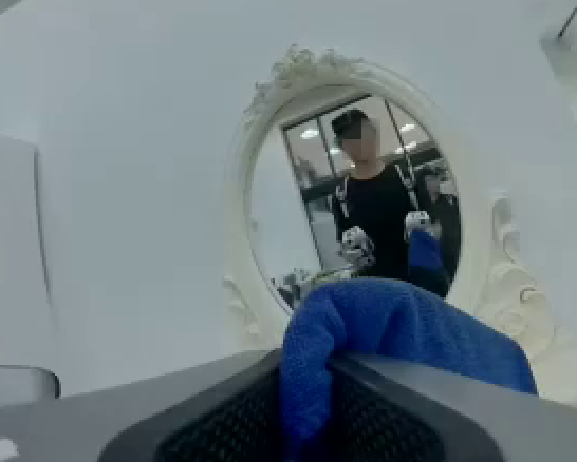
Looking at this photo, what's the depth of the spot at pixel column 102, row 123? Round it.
99cm
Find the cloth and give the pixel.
column 373, row 336
